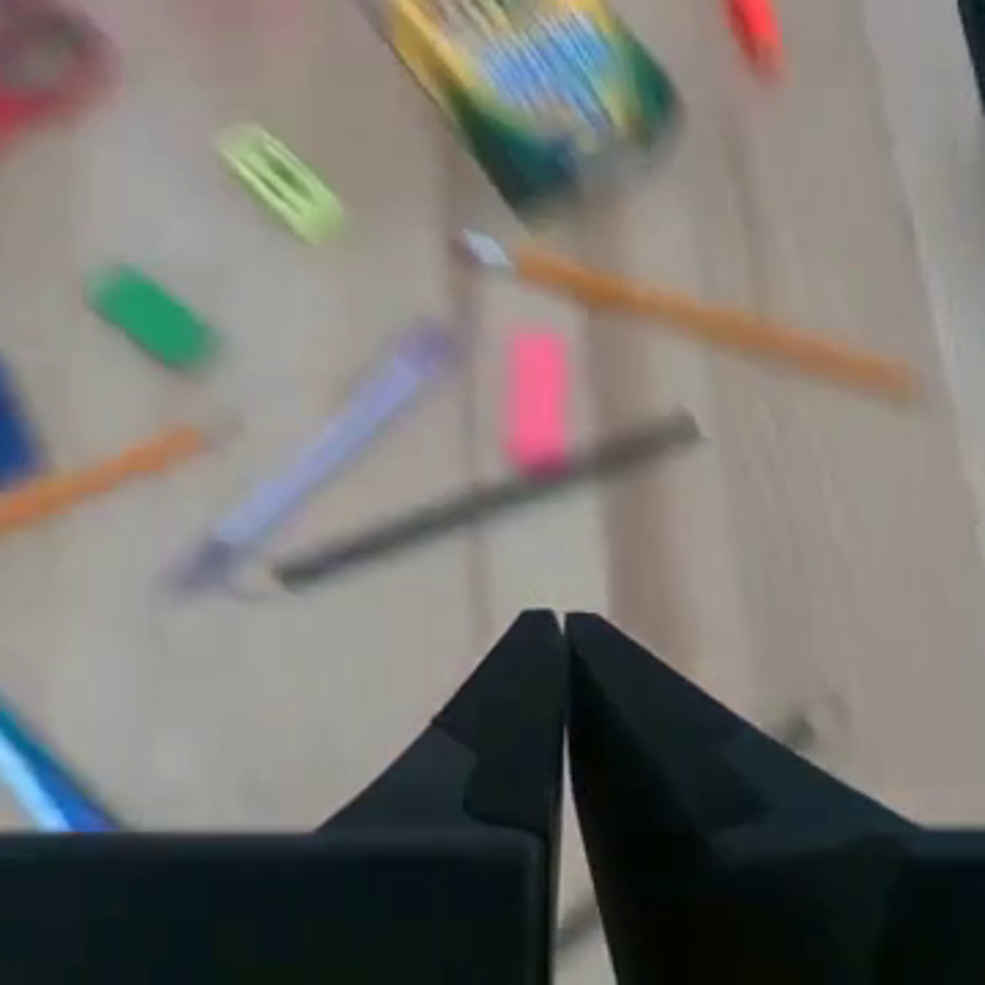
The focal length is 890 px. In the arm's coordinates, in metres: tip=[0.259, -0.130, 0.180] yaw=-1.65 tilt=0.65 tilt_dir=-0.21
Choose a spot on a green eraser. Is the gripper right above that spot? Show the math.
Green eraser: at (132, 302)
Where the gripper would land: (461, 727)
Offset right in the picture: about -0.119 m
Offset up in the picture: about 0.148 m
Picture right, in the arm's axes = (cos(yaw), sin(yaw)) = (cos(-1.65), sin(-1.65)) = (-0.079, -0.997)
Picture up, in the arm's axes = (-sin(yaw), cos(yaw)) = (0.997, -0.079)
Move = offset right * picture right + offset up * picture up = -0.119 * (-0.079, -0.997) + 0.148 * (0.997, -0.079) = (0.157, 0.107) m
Target = tip + move = (0.259, -0.130) + (0.157, 0.107) = (0.416, -0.023) m
Length of the move = sqrt(0.157^2 + 0.107^2) = 0.190 m
Lined up (within 0.02 m)? 0.190 >= 0.02, so no
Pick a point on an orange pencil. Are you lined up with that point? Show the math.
Orange pencil: at (53, 493)
Where the gripper would land: (461, 727)
Offset right in the picture: about -0.139 m
Offset up in the picture: about 0.076 m
Picture right, in the arm's axes = (cos(yaw), sin(yaw)) = (cos(-1.65), sin(-1.65)) = (-0.079, -0.997)
Picture up, in the arm's axes = (-sin(yaw), cos(yaw)) = (0.997, -0.079)
Move = offset right * picture right + offset up * picture up = -0.139 * (-0.079, -0.997) + 0.076 * (0.997, -0.079) = (0.087, 0.133) m
Target = tip + move = (0.259, -0.130) + (0.087, 0.133) = (0.346, 0.003) m
Length of the move = sqrt(0.087^2 + 0.133^2) = 0.159 m
Lined up (within 0.02 m)? 0.159 >= 0.02, so no
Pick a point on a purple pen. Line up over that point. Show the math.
Purple pen: at (425, 354)
Where the gripper would land: (461, 727)
Offset right in the picture: about -0.013 m
Offset up in the picture: about 0.131 m
Picture right, in the arm's axes = (cos(yaw), sin(yaw)) = (cos(-1.65), sin(-1.65)) = (-0.079, -0.997)
Picture up, in the arm's axes = (-sin(yaw), cos(yaw)) = (0.997, -0.079)
Move = offset right * picture right + offset up * picture up = -0.013 * (-0.079, -0.997) + 0.131 * (0.997, -0.079) = (0.132, 0.003) m
Target = tip + move = (0.259, -0.130) + (0.132, 0.003) = (0.391, -0.127) m
Length of the move = sqrt(0.132^2 + 0.003^2) = 0.132 m
Lined up before the move (within 0.02 m)? 0.132 >= 0.02, so no
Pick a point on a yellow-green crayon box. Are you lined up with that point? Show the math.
Yellow-green crayon box: at (551, 91)
Where the gripper would land: (461, 727)
Offset right in the picture: about 0.031 m
Offset up in the picture: about 0.228 m
Picture right, in the arm's axes = (cos(yaw), sin(yaw)) = (cos(-1.65), sin(-1.65)) = (-0.079, -0.997)
Picture up, in the arm's axes = (-sin(yaw), cos(yaw)) = (0.997, -0.079)
Move = offset right * picture right + offset up * picture up = 0.031 * (-0.079, -0.997) + 0.228 * (0.997, -0.079) = (0.225, -0.049) m
Target = tip + move = (0.259, -0.130) + (0.225, -0.049) = (0.484, -0.179) m
Length of the move = sqrt(0.225^2 + (-0.049)^2) = 0.230 m
Lined up (within 0.02 m)? 0.230 >= 0.02, so no
